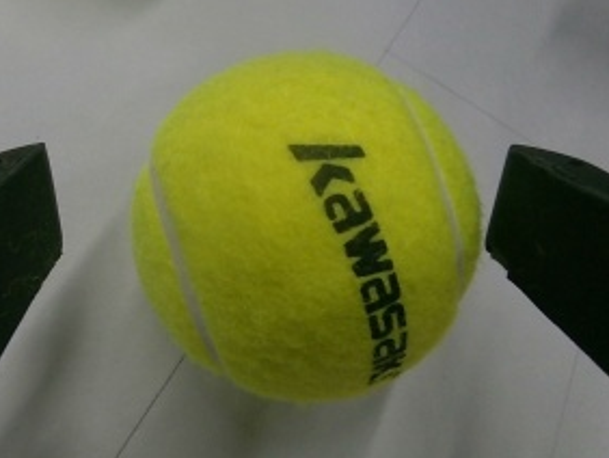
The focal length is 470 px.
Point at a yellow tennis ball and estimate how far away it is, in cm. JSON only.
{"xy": [305, 227], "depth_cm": 6.3}
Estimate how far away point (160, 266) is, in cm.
7.4
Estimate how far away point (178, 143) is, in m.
0.073
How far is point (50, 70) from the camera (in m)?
0.137
